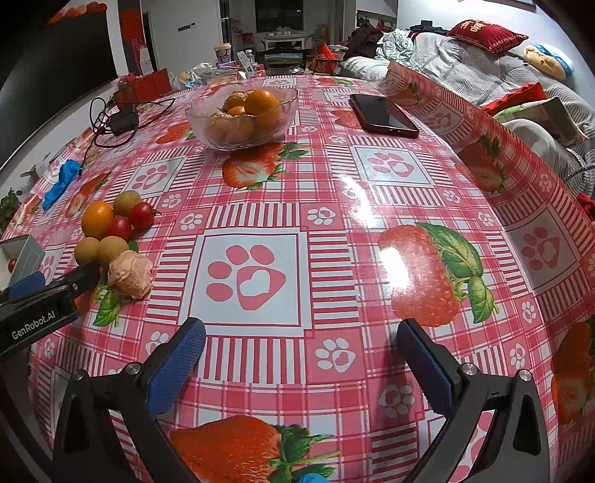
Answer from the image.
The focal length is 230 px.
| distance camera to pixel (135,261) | 117mm. |
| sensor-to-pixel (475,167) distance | 200mm. |
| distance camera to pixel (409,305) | 120mm. |
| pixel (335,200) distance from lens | 170mm. |
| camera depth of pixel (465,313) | 113mm. |
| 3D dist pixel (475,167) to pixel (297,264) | 245mm. |
